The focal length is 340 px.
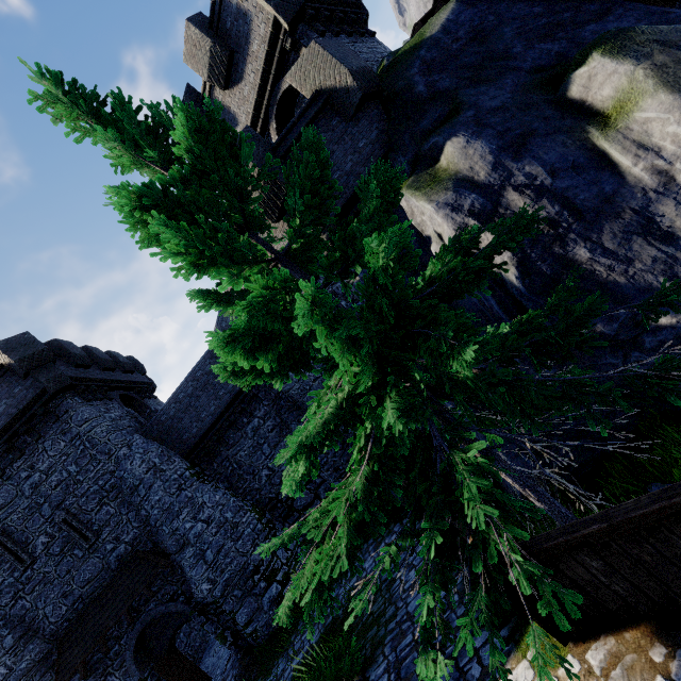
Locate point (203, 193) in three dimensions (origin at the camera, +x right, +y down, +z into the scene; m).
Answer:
(-1.89, -2.04, 4.71)

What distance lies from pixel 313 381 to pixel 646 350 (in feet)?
38.0

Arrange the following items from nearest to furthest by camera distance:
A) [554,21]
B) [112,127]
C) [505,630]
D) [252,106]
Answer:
[505,630] → [112,127] → [554,21] → [252,106]

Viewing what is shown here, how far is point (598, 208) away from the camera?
628 centimetres

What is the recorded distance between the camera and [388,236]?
2.58 meters

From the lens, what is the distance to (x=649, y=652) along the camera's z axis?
10.4 feet

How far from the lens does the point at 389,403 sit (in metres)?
3.21

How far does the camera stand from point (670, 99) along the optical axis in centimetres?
561

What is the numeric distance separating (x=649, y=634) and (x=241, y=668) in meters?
16.6

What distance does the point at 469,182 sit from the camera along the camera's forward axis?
24.3 ft

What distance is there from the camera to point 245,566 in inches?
578

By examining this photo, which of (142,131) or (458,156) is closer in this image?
(142,131)

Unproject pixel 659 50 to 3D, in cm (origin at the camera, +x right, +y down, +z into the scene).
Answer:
(546, -497, 583)

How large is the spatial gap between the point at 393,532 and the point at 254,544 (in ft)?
23.1

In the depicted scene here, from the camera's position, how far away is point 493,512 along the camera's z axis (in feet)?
10.0

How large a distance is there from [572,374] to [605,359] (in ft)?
4.91

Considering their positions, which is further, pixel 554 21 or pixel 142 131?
pixel 554 21

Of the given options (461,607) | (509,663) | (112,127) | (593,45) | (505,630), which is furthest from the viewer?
(593,45)

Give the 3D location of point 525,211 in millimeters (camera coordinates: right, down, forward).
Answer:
(2194, -1537, 4047)

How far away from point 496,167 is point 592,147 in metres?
1.66

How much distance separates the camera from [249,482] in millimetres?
18203

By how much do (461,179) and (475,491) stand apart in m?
6.66
